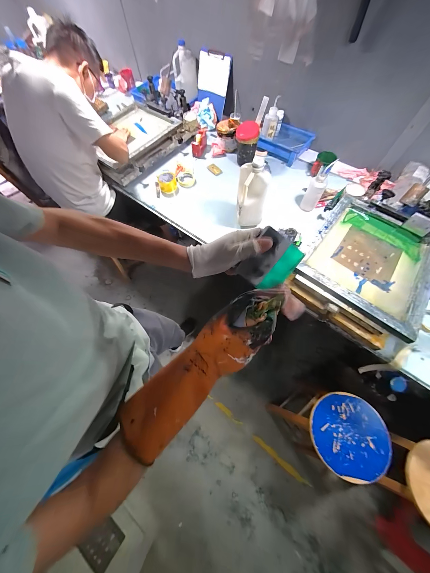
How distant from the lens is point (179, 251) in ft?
1.111

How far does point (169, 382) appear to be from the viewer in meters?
0.327

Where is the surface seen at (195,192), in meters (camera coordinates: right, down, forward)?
(-0.111, -0.518, 1.114)

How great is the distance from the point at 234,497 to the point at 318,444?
75.3 centimetres

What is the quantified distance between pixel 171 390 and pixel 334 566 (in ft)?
5.438

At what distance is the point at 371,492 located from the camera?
1135mm

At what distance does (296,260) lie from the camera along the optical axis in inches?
13.51

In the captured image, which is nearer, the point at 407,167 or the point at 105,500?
the point at 105,500

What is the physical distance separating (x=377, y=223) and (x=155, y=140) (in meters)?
1.180

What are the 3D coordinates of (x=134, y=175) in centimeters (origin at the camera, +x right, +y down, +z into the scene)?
(-45.2, -61.9, 112.1)

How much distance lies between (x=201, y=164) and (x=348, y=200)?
2.805 ft

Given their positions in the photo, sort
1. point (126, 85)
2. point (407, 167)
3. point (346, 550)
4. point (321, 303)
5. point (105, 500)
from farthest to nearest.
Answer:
1. point (126, 85)
2. point (346, 550)
3. point (407, 167)
4. point (321, 303)
5. point (105, 500)

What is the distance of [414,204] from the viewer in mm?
788

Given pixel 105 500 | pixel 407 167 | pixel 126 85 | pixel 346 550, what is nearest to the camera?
pixel 105 500

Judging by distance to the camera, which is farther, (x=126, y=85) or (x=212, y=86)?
(x=126, y=85)

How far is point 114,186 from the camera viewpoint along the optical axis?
1.141 m

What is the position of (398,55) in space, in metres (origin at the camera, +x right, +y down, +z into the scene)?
(0.795, -1.004, 0.900)

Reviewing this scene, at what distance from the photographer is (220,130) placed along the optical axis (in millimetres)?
1161

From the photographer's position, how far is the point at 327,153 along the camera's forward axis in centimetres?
102.3

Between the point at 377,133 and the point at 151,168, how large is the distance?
142.8 centimetres

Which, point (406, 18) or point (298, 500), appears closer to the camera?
point (406, 18)

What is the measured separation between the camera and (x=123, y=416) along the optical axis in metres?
0.332

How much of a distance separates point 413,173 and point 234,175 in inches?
33.02
